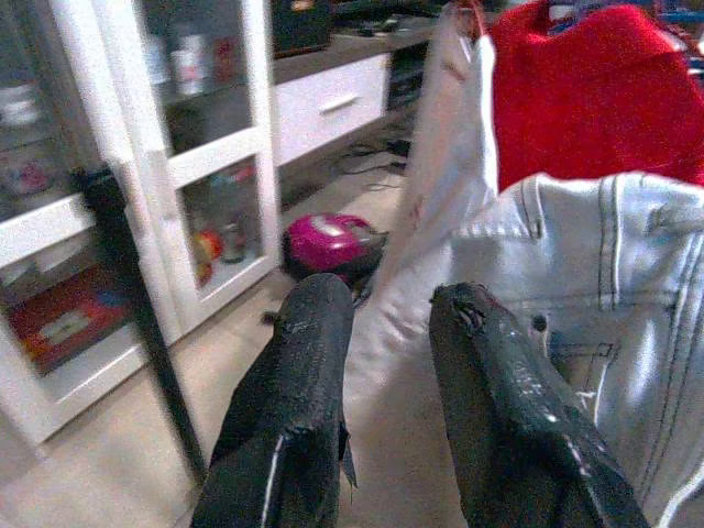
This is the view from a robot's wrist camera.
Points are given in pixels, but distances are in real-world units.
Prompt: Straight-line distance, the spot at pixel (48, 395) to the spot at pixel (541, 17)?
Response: around 99.3cm

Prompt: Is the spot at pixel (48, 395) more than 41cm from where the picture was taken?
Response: yes

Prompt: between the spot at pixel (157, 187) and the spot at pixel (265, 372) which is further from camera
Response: the spot at pixel (157, 187)

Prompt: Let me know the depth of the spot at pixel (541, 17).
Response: around 47.3cm

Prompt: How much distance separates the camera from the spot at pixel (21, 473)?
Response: around 83.8cm

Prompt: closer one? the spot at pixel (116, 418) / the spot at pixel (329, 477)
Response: the spot at pixel (329, 477)

